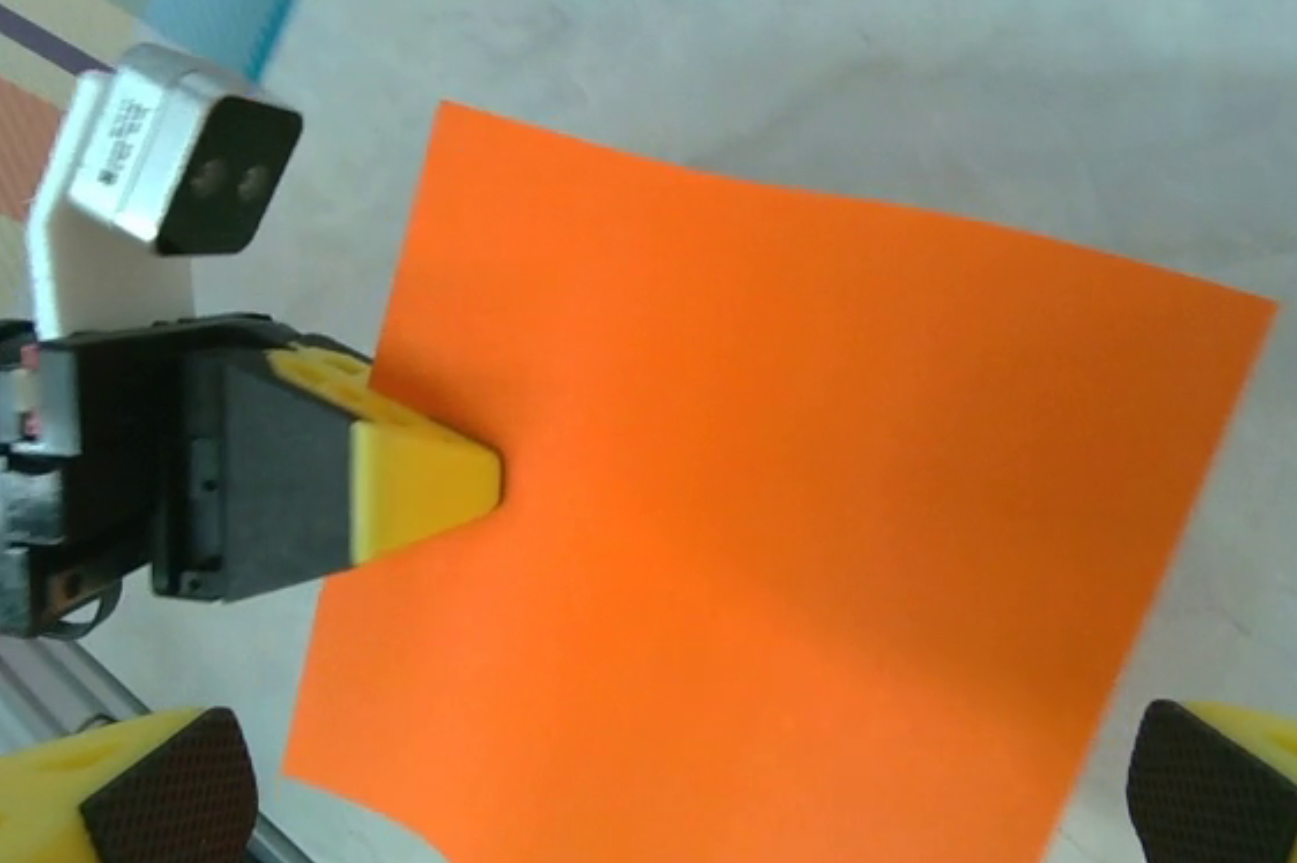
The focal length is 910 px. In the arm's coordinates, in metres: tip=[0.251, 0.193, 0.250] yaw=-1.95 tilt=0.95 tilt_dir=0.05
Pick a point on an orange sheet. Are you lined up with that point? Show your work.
Orange sheet: pixel (760, 677)
Spot straight below the gripper: (970, 756)
Offset right in the image: about -0.042 m
Offset up in the image: about 0.017 m
Image right, in the arm's axes = (cos(yaw), sin(yaw)) = (cos(-1.95), sin(-1.95)) = (-0.370, -0.929)
Image up, in the arm's axes = (-sin(yaw), cos(yaw)) = (0.929, -0.370)
Move = offset right * image right + offset up * image up = -0.042 * (-0.370, -0.929) + 0.017 * (0.929, -0.370) = (0.031, 0.033) m
Goal = tip + move = (0.251, 0.193) + (0.031, 0.033) = (0.282, 0.226) m
Length of the move = sqrt(0.031^2 + 0.033^2) = 0.045 m
Lined up (within 0.02 m)? 0.045 >= 0.02, so no
